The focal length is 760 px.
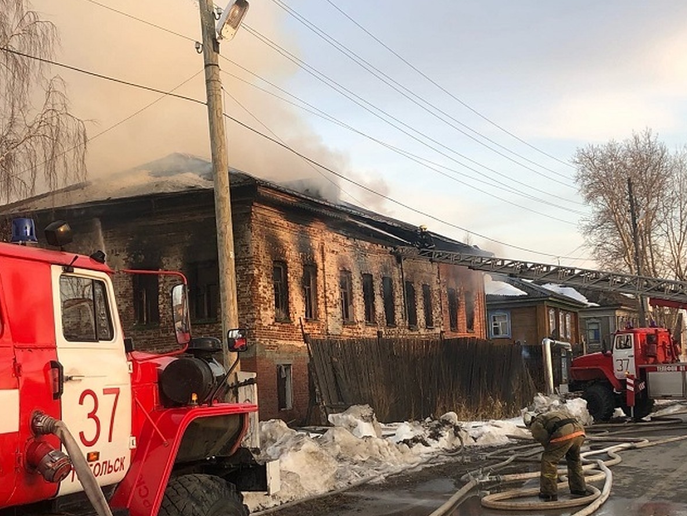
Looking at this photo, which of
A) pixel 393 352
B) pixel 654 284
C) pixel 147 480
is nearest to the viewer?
pixel 147 480

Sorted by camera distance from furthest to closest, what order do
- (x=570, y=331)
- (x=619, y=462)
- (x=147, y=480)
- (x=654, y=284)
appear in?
(x=570, y=331)
(x=654, y=284)
(x=619, y=462)
(x=147, y=480)

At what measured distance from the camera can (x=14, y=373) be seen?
395cm

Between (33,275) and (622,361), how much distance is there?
18.9 meters

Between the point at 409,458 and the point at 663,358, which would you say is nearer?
the point at 409,458

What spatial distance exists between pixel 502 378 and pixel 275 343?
7.56 meters

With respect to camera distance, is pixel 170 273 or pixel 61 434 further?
pixel 170 273

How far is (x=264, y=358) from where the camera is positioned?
57.3 feet

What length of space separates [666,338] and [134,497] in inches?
778

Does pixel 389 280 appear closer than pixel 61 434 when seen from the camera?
No

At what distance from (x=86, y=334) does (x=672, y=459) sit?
10542 mm

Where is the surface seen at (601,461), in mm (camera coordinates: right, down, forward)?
(3715, 2930, 10890)

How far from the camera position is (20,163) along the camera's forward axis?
1195cm

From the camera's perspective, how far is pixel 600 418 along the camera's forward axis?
2054 centimetres

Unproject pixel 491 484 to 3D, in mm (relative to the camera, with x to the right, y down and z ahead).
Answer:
(1978, 3021, 10079)

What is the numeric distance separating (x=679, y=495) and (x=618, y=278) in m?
15.6

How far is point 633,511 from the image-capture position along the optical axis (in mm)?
8086

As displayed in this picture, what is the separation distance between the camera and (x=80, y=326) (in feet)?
14.9

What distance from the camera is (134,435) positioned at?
4784 mm

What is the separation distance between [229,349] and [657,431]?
569 inches

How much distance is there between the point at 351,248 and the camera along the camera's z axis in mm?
22453

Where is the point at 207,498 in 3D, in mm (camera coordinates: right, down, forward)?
(-896, 1589, 4999)

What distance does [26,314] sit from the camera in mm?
4147
